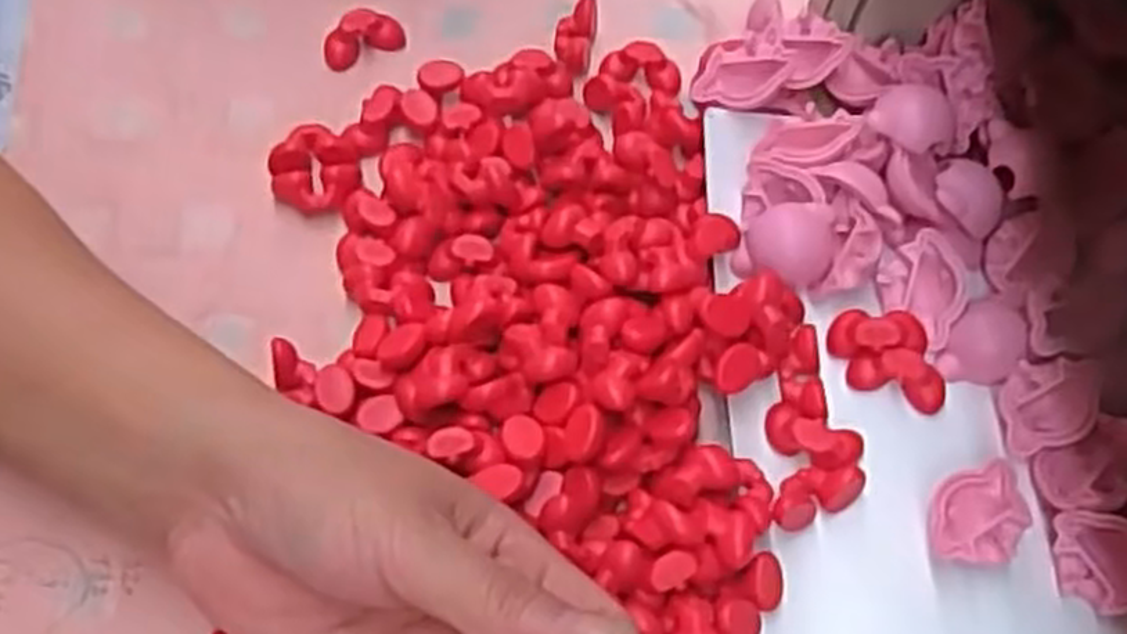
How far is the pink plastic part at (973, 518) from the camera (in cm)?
34.2
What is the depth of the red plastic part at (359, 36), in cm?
42.6
